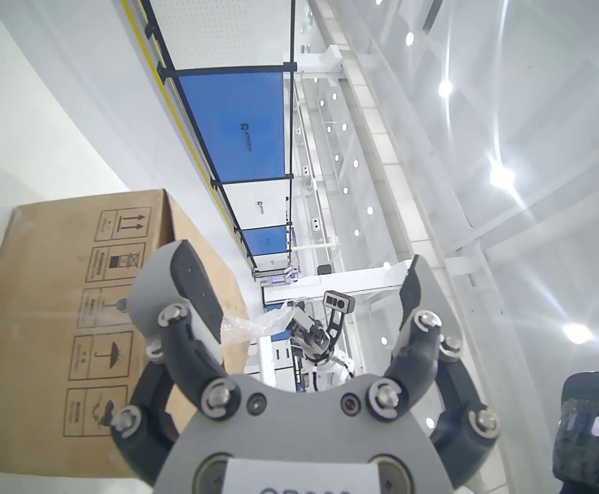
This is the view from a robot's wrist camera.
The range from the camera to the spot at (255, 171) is 298cm.
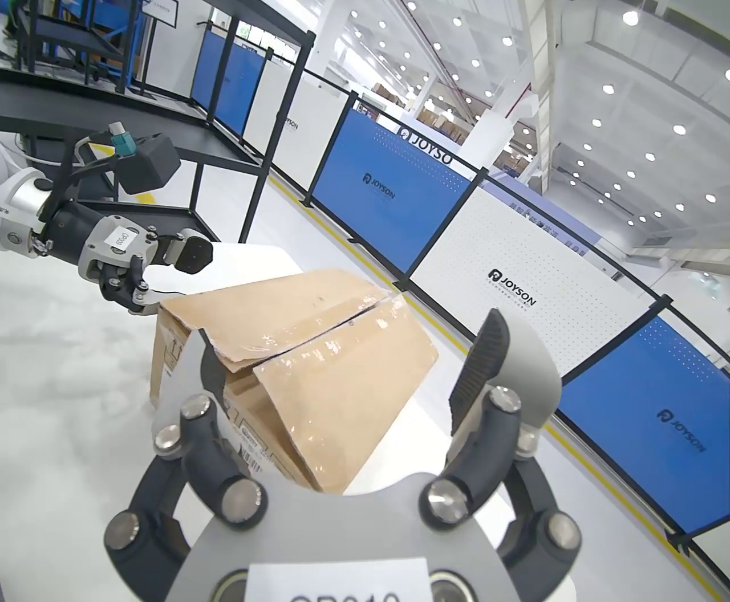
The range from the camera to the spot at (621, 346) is 177cm.
